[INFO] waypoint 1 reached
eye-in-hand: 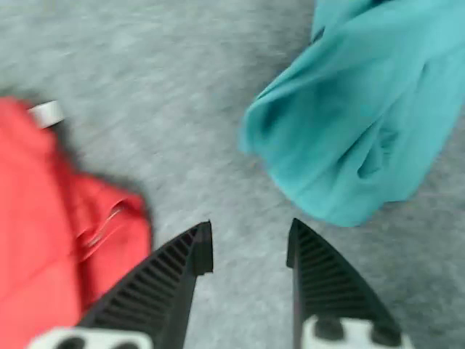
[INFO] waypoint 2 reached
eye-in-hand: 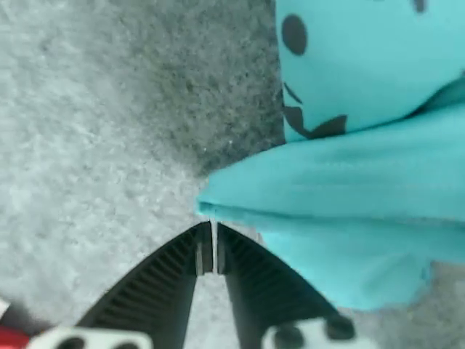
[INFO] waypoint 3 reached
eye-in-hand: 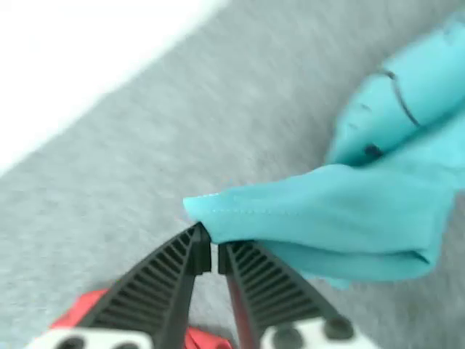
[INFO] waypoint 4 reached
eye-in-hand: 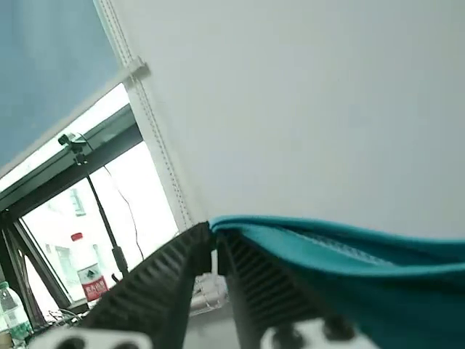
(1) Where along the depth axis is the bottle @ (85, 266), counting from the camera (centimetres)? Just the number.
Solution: 99.8
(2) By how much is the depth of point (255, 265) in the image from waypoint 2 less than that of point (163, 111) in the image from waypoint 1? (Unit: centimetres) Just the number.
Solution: 11.2
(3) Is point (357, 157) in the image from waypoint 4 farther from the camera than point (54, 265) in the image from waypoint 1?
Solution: Yes.
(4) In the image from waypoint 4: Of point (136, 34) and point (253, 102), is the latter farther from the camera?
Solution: No.
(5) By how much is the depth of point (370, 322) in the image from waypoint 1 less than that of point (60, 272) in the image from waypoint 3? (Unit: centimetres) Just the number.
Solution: 33.8
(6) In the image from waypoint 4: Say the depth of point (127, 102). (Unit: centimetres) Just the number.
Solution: 79.4
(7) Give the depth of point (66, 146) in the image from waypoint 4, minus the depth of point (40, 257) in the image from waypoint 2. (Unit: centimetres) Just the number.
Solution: 70.6
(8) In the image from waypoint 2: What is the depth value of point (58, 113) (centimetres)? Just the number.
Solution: 14.6
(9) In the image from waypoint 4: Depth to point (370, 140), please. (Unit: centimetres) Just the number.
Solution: 52.9
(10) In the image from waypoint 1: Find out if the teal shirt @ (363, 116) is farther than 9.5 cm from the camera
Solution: Yes.
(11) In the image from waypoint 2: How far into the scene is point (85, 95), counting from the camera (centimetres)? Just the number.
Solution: 14.3
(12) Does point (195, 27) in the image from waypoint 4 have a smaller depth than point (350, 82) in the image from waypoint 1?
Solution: No.
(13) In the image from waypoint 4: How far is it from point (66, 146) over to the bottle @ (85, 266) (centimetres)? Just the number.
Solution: 37.1
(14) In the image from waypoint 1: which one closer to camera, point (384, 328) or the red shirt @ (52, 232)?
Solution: point (384, 328)
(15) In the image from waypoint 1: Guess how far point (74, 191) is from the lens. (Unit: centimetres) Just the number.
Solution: 21.3
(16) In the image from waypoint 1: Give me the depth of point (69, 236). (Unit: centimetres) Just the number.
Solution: 20.3
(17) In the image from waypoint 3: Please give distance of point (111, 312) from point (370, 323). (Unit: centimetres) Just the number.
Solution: 27.3
